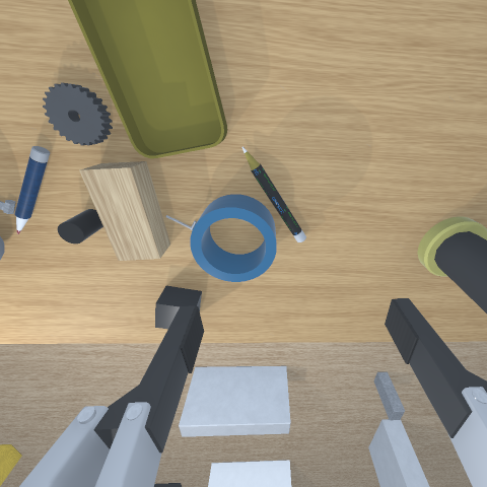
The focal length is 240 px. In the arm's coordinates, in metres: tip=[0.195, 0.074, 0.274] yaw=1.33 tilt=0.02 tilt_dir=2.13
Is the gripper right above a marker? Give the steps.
Marker: at (275, 197)
Going straight down, the gripper lands at: (279, 200)
Error right in the picture: about -0.005 m
Error up in the picture: about 0.003 m
Picture right, in the arm's axes = (cos(yaw), sin(yaw)) = (cos(1.33), sin(1.33)) = (0.238, 0.971)
Picture up, in the arm's axes = (-sin(yaw), cos(yaw)) = (-0.971, 0.238)
Move = error right * picture right + error up * picture up = -0.005 * (0.238, 0.971) + 0.003 * (-0.971, 0.238) = (-0.004, -0.004) m
New position = tip + move = (0.195, 0.074) + (-0.004, -0.004) = (0.191, 0.070) m
Distance to move = sqrt((-0.004)^2 + (-0.004)^2) = 0.006 m
Lined up (within 0.02 m)? 0.006 < 0.02, so yes
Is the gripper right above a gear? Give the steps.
Gear: at (68, 118)
Going straight down, the gripper lands at: (279, 200)
Error right in the picture: about -0.211 m
Error up in the picture: about 0.092 m
Picture right, in the arm's axes = (cos(yaw), sin(yaw)) = (cos(1.33), sin(1.33)) = (0.238, 0.971)
Picture up, in the arm's axes = (-sin(yaw), cos(yaw)) = (-0.971, 0.238)
Move = error right * picture right + error up * picture up = -0.211 * (0.238, 0.971) + 0.092 * (-0.971, 0.238) = (-0.140, -0.183) m
New position = tip + move = (0.195, 0.074) + (-0.140, -0.183) = (0.055, -0.109) m
Distance to move = sqrt((-0.140)^2 + (-0.183)^2) = 0.230 m
Lined up (within 0.02 m)? 0.230 >= 0.02, so no
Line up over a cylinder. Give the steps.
Cylinder: at (80, 226)
Going straight down, the gripper lands at: (279, 200)
Error right in the picture: about -0.226 m
Error up in the picture: about -0.015 m
Picture right, in the arm's axes = (cos(yaw), sin(yaw)) = (cos(1.33), sin(1.33)) = (0.238, 0.971)
Picture up, in the arm's axes = (-sin(yaw), cos(yaw)) = (-0.971, 0.238)
Move = error right * picture right + error up * picture up = -0.226 * (0.238, 0.971) + (-0.015) * (-0.971, 0.238) = (-0.039, -0.223) m
New position = tip + move = (0.195, 0.074) + (-0.039, -0.223) = (0.156, -0.149) m
Distance to move = sqrt((-0.039)^2 + (-0.223)^2) = 0.226 m
Lined up already (within 0.02 m)? 0.226 >= 0.02, so no
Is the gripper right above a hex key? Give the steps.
Hex key: at (182, 222)
Going straight down, the gripper lands at: (279, 200)
Error right in the picture: about -0.128 m
Error up in the picture: about -0.031 m
Picture right, in the arm's axes = (cos(yaw), sin(yaw)) = (cos(1.33), sin(1.33)) = (0.238, 0.971)
Picture up, in the arm's axes = (-sin(yaw), cos(yaw)) = (-0.971, 0.238)
Move = error right * picture right + error up * picture up = -0.128 * (0.238, 0.971) + (-0.031) * (-0.971, 0.238) = (0.000, -0.132) m
New position = tip + move = (0.195, 0.074) + (0.000, -0.132) = (0.195, -0.058) m
Distance to move = sqrt(0.000^2 + (-0.132)^2) = 0.132 m
Lined up (within 0.02 m)? 0.132 >= 0.02, so no
